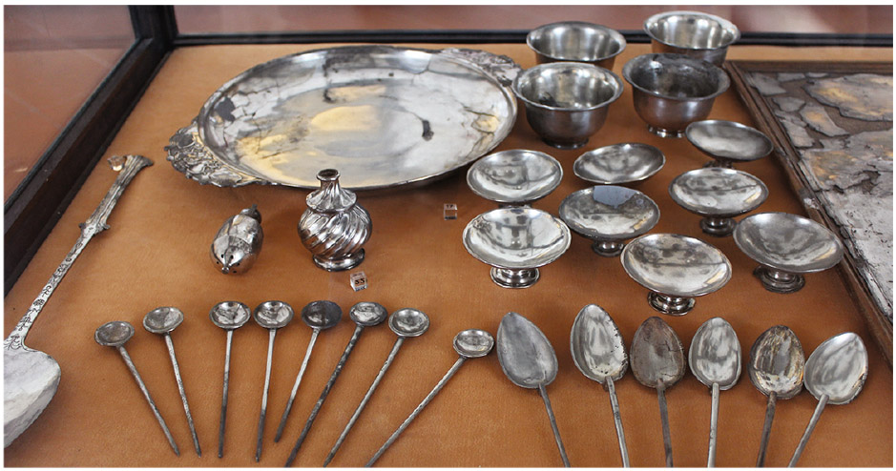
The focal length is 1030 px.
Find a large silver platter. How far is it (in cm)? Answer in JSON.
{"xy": [351, 117], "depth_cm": 119.4}
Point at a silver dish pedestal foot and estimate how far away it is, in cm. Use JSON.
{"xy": [779, 279], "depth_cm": 94.6}
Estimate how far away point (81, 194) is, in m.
1.092
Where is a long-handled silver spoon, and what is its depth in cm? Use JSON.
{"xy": [269, 322], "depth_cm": 90.5}
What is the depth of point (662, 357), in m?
0.860
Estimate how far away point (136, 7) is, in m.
1.400
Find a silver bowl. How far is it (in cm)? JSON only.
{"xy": [675, 270], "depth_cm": 92.2}
